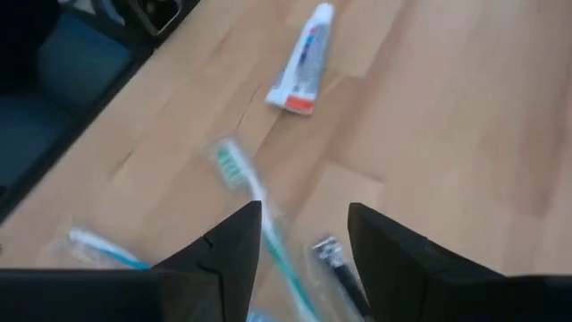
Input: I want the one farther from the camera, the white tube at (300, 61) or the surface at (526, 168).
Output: the white tube at (300, 61)
